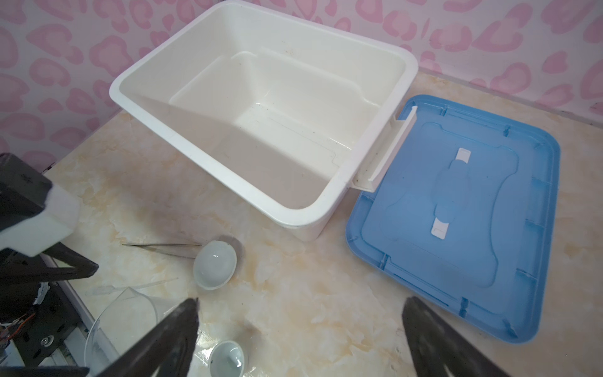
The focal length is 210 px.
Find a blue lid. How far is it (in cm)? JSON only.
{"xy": [453, 224], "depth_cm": 31.6}
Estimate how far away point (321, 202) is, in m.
0.171
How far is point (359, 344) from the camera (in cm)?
27.0
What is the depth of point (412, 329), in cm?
8.6
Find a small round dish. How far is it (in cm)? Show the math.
Pixel: (214, 264)
Endpoints: (198, 254), (231, 276)
Size in the image = √((231 − 198)² + (276 − 254)²) = 40 px
True size ≈ 6.1 cm
Depth = focal length × true size ÷ size in the image = 210 × 6.1 ÷ 40 = 32.0 cm
